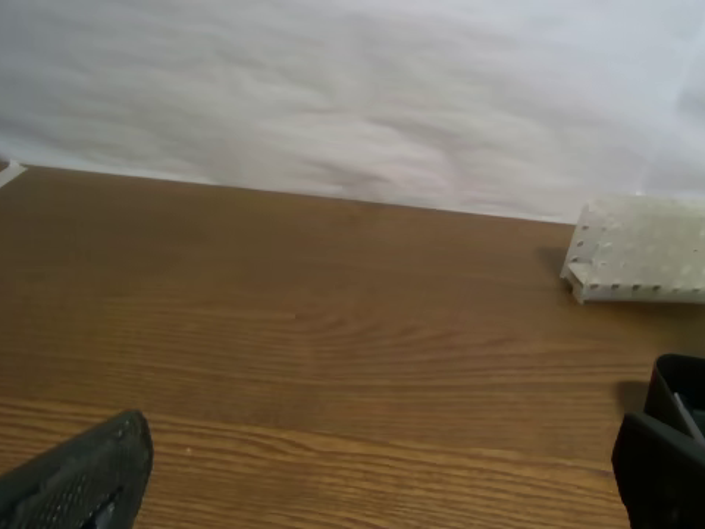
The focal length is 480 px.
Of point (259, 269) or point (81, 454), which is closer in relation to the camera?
point (81, 454)

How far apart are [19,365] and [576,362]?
0.418 metres

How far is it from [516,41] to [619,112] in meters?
0.151

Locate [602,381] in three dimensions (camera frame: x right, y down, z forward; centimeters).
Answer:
(19.6, 9.1, 35.9)

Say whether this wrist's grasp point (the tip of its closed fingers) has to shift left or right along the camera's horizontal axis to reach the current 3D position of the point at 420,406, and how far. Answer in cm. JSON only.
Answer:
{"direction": "right", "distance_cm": 4.2}

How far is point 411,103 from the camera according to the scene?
56.3 centimetres

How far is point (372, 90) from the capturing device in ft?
1.838

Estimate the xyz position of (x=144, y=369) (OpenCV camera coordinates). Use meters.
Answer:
(-0.148, 0.075, 0.349)

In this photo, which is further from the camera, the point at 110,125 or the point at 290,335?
the point at 110,125

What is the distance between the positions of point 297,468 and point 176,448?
7.4 centimetres

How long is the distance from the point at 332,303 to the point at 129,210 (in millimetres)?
292

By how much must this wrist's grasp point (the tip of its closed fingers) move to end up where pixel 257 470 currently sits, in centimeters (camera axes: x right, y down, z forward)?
(-6.1, 8.5, 18.6)

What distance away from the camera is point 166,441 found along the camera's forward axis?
29.7cm

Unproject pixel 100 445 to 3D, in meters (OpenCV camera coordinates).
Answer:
(-0.044, 0.032, 0.086)

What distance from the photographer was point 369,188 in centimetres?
62.3

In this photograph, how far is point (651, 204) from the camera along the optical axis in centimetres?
44.5

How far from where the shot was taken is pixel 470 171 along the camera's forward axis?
1.952 feet

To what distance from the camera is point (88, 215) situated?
21.57 inches

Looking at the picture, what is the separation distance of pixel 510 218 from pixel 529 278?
0.150 meters

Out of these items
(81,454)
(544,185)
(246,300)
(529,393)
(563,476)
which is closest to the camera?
(81,454)

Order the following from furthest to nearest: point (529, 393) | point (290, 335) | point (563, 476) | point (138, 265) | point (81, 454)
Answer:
1. point (138, 265)
2. point (290, 335)
3. point (529, 393)
4. point (563, 476)
5. point (81, 454)

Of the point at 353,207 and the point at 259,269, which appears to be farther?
the point at 353,207

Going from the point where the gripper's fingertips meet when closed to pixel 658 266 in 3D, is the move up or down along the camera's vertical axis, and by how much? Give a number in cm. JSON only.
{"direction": "up", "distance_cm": 3.4}

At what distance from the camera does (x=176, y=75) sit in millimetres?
580

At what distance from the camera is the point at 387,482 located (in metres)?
0.278

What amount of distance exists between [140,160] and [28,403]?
0.401 m

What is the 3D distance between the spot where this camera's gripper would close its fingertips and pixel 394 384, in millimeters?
258
